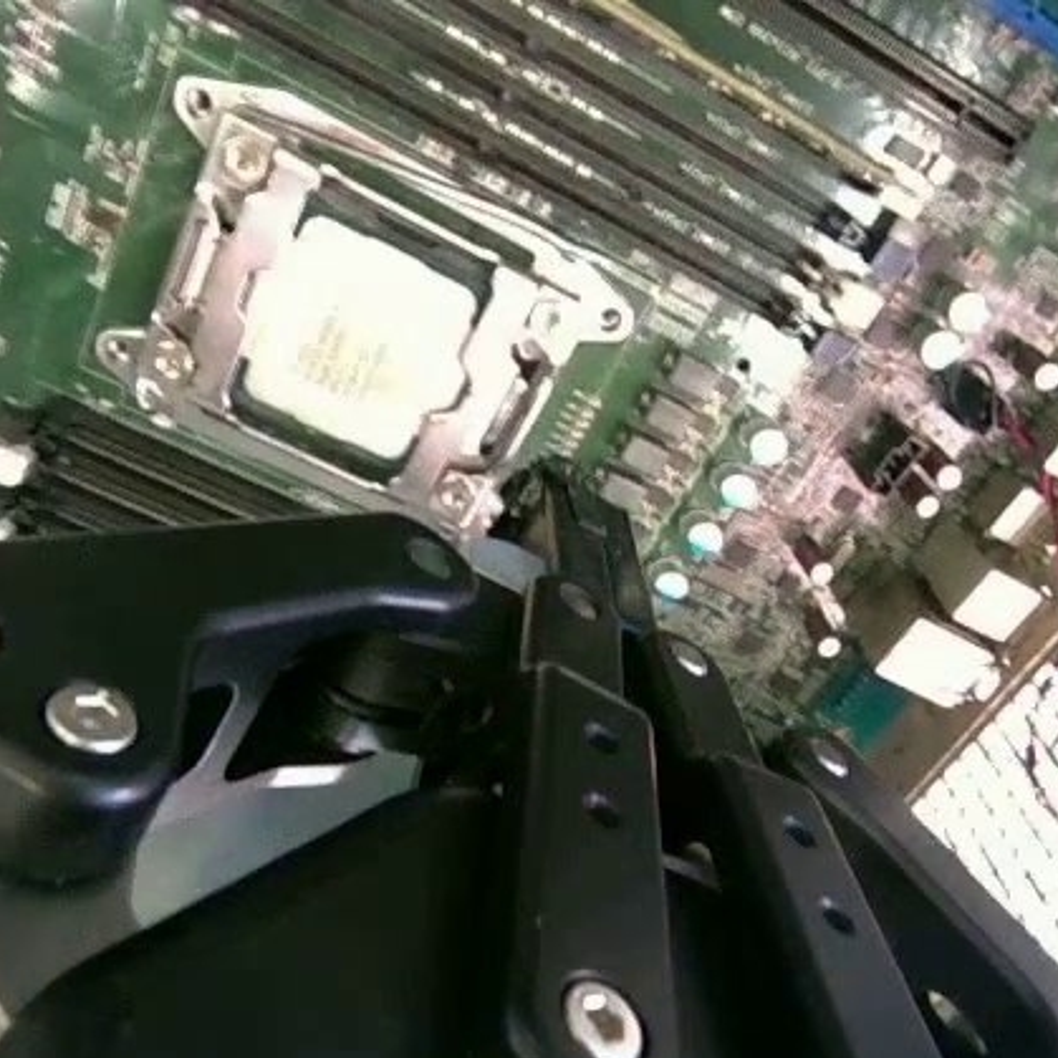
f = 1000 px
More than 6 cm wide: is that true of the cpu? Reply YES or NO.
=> NO
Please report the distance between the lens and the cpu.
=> From the look of it, the cpu is 21.3 cm from the camera.
